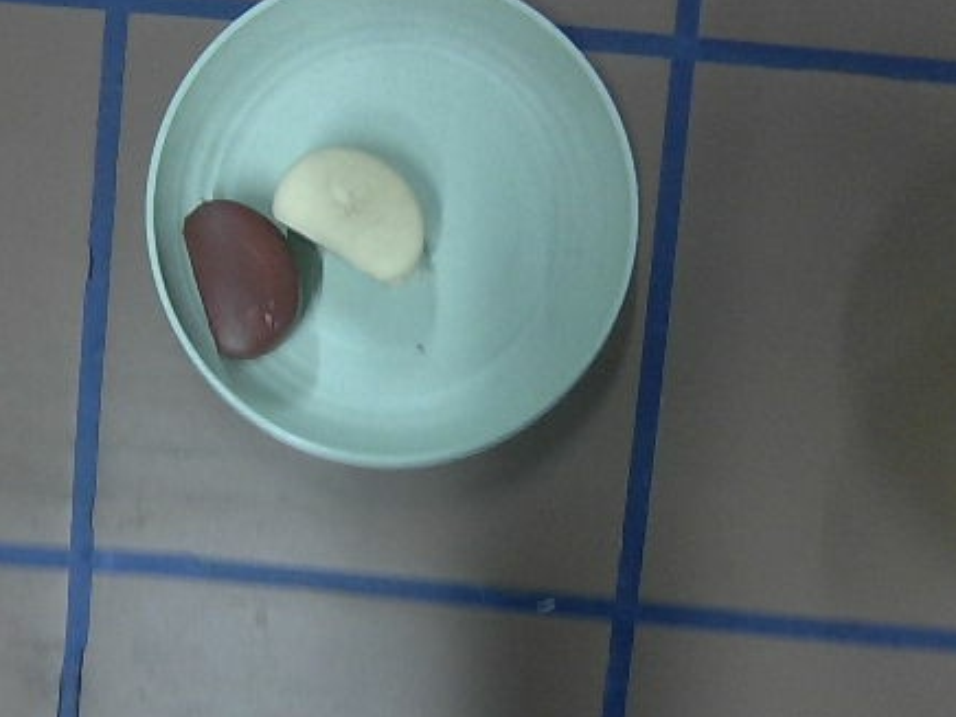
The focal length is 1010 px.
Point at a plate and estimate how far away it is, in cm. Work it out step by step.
Position in the image: (411, 64)
Opposite edges: (145, 215), (636, 215)
Span in the image = 636 - 145 = 491 px
Actual span ≈ 20.1 cm
Depth = focal length * actual span / span in the image = 1010 * 20.1 / 491 = 41.3 cm
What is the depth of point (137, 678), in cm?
45.5
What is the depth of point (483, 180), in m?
0.433
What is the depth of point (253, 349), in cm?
40.7
